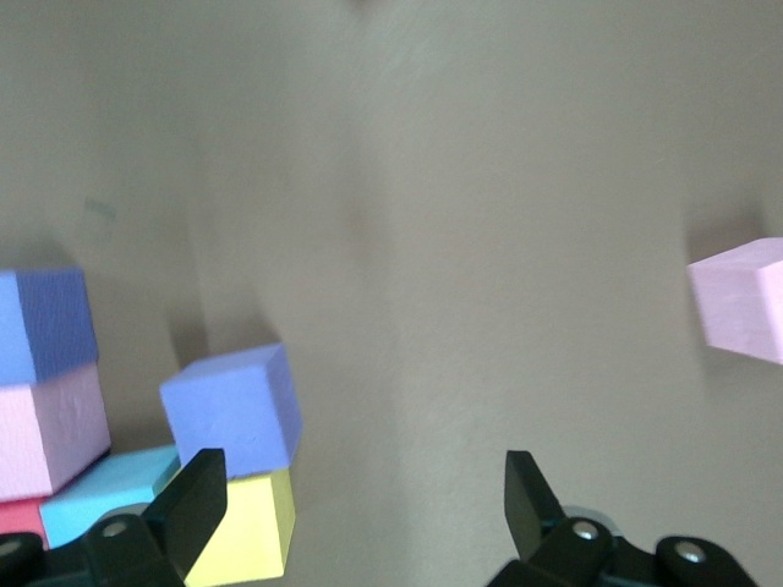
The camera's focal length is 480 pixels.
Seen from the wrist camera, the purple block @ [47, 336] is offset from the fingertips by 0.18 m left.
The estimated depth of the yellow block @ [246, 549] from the camera is 0.26 m.
The TCP must translate sideways to align with the red-pink block @ [738, 284], by 0.23 m right.
